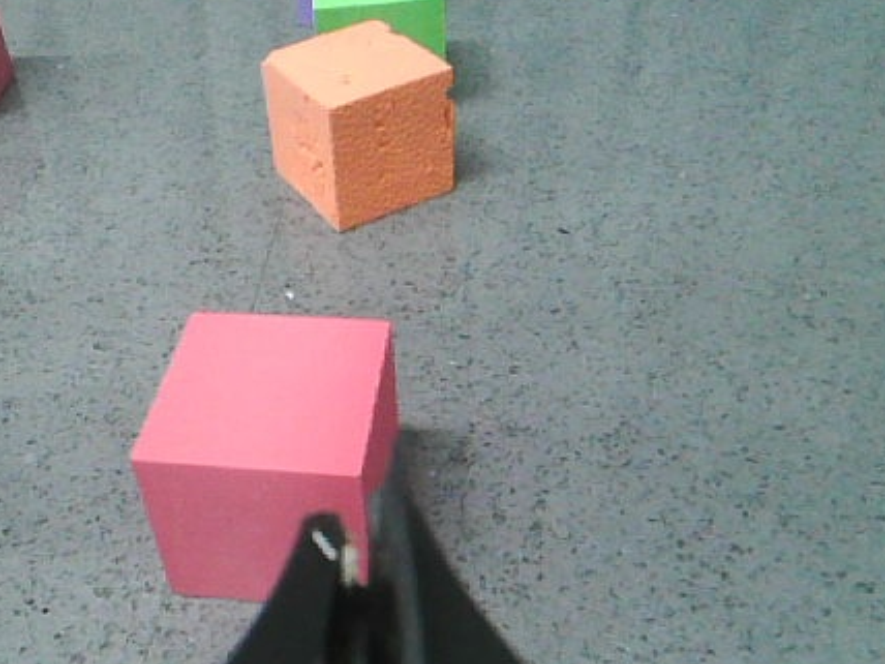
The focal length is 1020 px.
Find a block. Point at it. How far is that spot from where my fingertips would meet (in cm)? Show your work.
Where the fingertips would meet: pixel (371, 588), depth ≈ 11.7 cm
Block: pixel (271, 425), depth ≈ 27.1 cm
Ahead = object depth - fingertip depth = 27.1 - 11.7 = 15.4 cm
Right of the fingertips ≈ -2.2 cm
Down from the fingertips ≈ -0.1 cm
Straight-line distance = √(ahead² + right² + down²) = √(15.4² + (-2.2)² + (-0.1)²) = 15.6 cm
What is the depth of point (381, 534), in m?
0.105
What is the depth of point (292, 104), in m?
0.433
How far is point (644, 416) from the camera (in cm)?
34.4
